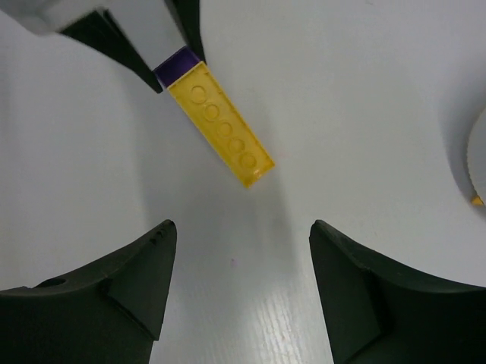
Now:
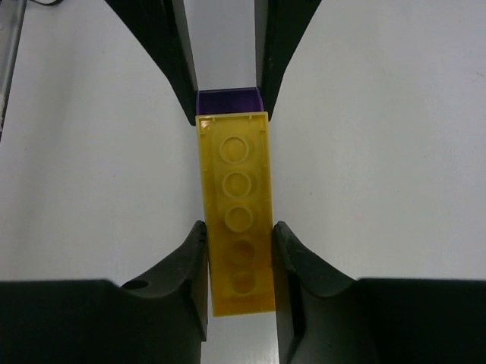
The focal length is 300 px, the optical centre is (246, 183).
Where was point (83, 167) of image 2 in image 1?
[15, 166]
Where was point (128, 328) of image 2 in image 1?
on the gripper
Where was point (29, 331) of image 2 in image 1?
on the gripper
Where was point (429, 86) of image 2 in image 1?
[325, 26]
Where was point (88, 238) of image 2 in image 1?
[36, 230]
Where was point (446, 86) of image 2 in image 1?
[339, 24]
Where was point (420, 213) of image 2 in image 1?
[334, 141]
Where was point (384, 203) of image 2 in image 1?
[302, 139]
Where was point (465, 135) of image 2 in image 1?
[362, 65]
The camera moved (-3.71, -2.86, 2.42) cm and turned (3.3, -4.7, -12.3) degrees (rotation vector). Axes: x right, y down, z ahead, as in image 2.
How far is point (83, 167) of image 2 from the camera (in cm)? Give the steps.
In image 1: (15, 166)
Lens distortion: small
Corrected for the turn = (15, 166) rotated by (-3.3, 4.7, 12.3) degrees = (59, 140)
Disparity in y = 140 - 167 = -27 px
Pixels from centre = 140 - 183 = -43 px
Depth = (focal length * move down - pixels from centre * move ahead) / disparity = (300 * (-2.86) - (-43) * 2.42) / (-27) = (-858 - (-104.06)) / (-27) = -753.94 / (-27) = 27.9 cm
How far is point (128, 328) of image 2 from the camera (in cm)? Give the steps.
In image 1: it moves with the camera, so can't triangulate
Estimated depth ~ 5.0 cm
